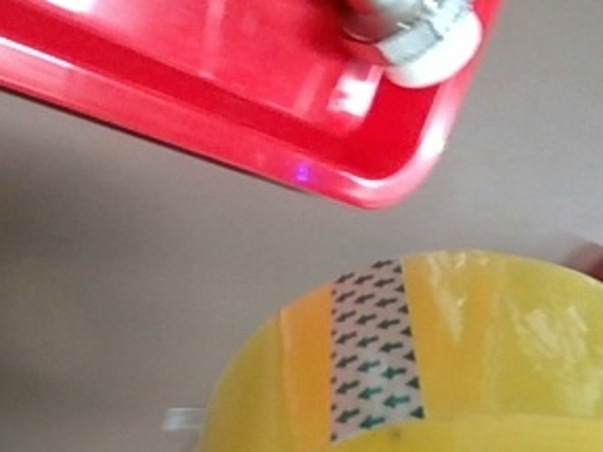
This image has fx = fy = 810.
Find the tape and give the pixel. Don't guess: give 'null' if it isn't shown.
[476, 415]
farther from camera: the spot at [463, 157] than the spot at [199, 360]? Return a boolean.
true
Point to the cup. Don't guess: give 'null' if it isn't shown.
null
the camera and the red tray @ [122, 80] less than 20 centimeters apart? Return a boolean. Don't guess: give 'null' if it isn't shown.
false
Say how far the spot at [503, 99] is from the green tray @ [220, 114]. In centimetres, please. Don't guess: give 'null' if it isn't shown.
null
